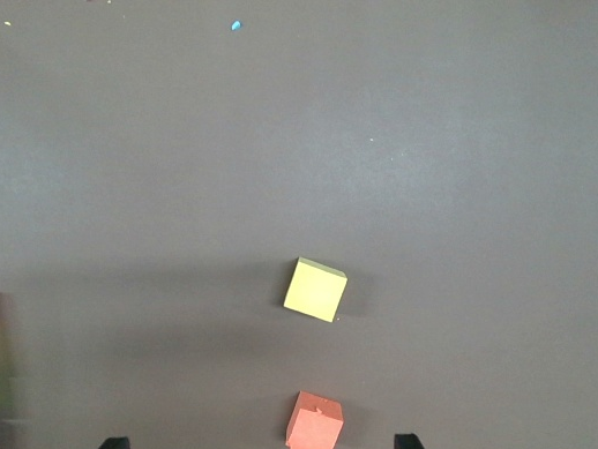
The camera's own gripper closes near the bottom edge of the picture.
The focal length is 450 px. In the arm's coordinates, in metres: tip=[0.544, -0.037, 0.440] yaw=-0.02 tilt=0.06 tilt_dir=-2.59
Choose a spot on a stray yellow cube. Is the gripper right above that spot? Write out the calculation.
Stray yellow cube: at (318, 285)
Going straight down, the gripper lands at: (297, 281)
Offset right in the picture ≈ 0.024 m
Offset up in the picture ≈ -0.006 m
Picture right, in the arm's axes = (cos(yaw), sin(yaw)) = (cos(-0.02), sin(-0.02)) = (1.000, -0.020)
Picture up, in the arm's axes = (-sin(yaw), cos(yaw)) = (0.020, 1.000)
Move = offset right × picture right + offset up × picture up = 0.024 × (1.000, -0.020) + (-0.006) × (0.020, 1.000) = (0.024, -0.006) m
New position = tip + move = (0.544, -0.037) + (0.024, -0.006) = (0.568, -0.043) m
Length of the move = √(0.024² + (-0.006)²) = 0.025 m
Lined up (within 0.02 m)? 0.025 ≥ 0.02, so no
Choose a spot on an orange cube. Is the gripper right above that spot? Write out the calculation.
Orange cube: at (315, 426)
Going straight down, the gripper lands at: (297, 281)
Offset right in the picture ≈ 0.021 m
Offset up in the picture ≈ -0.189 m
Picture right, in the arm's axes = (cos(yaw), sin(yaw)) = (cos(-0.02), sin(-0.02)) = (1.000, -0.020)
Picture up, in the arm's axes = (-sin(yaw), cos(yaw)) = (0.020, 1.000)
Move = offset right × picture right + offset up × picture up = 0.021 × (1.000, -0.020) + (-0.189) × (0.020, 1.000) = (0.017, -0.189) m
New position = tip + move = (0.544, -0.037) + (0.017, -0.189) = (0.561, -0.226) m
Length of the move = √(0.017² + (-0.189)²) = 0.190 m
Lined up (within 0.02 m)? 0.190 ≥ 0.02, so no
